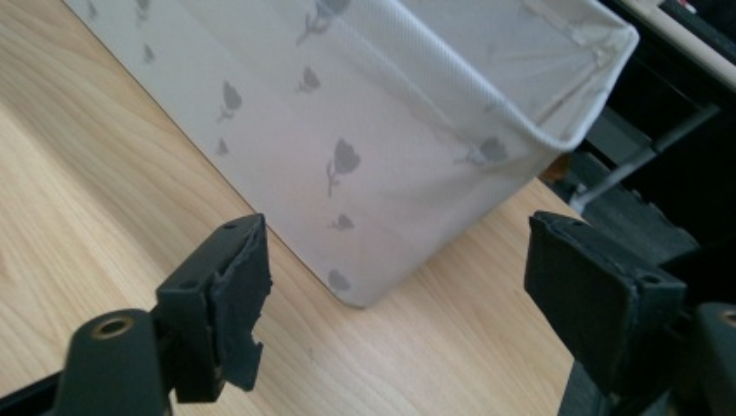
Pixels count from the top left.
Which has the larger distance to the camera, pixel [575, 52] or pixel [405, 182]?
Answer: pixel [575, 52]
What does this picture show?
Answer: It shows an open two-fingered gripper in front of a pale, grey-patterned fabric bin on a light wooden table.
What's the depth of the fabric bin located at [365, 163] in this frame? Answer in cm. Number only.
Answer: 20.0
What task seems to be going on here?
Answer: The open gripper seems to be approaching a fabric bin on the table, perhaps to grasp or move it.
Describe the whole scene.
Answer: A pale fabric bin with a grey flower or leaf pattern sits on a light wood-grain tabletop, with its open top facing the upper right. Two dark gripper fingers with worn, torn padding reach in from the lower left and lower right. Beyond the edge of the table is a dark area with a metal bar and what looks like dark flooring.
